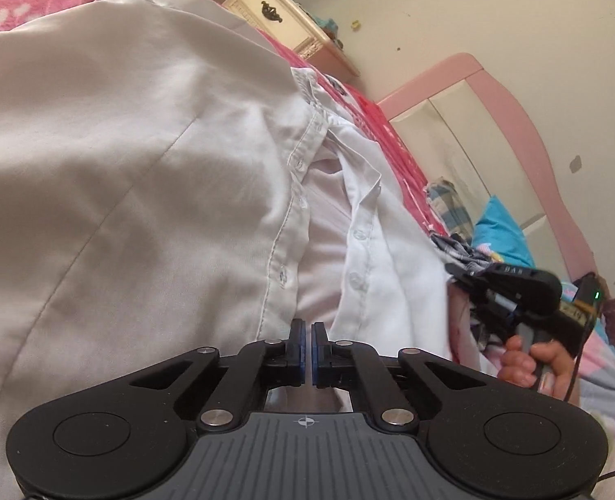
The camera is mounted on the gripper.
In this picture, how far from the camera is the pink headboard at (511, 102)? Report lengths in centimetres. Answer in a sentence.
In this image, the depth of the pink headboard at (511, 102) is roughly 91.9 centimeters.
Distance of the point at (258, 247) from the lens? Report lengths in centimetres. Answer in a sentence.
The z-distance from the camera to the point at (258, 247) is 15.4 centimeters.
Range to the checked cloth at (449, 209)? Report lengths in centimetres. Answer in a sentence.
The picture puts the checked cloth at (449, 209) at a depth of 86.2 centimeters.
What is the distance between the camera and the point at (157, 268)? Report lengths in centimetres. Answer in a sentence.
The estimated depth of the point at (157, 268) from the camera is 9.8 centimeters.
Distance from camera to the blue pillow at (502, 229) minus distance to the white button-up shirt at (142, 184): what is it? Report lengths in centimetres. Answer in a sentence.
With the white button-up shirt at (142, 184) set to zero depth, the blue pillow at (502, 229) sits at 56.8 centimeters.
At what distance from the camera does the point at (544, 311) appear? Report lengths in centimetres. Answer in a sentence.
The range from the camera to the point at (544, 311) is 24.2 centimeters.
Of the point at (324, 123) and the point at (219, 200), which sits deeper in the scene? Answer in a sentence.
Comparing the point at (219, 200) and the point at (324, 123), the more distant object is the point at (324, 123).
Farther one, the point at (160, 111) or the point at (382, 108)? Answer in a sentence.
Seen from the camera, of the point at (160, 111) and the point at (382, 108) the further one is the point at (382, 108).
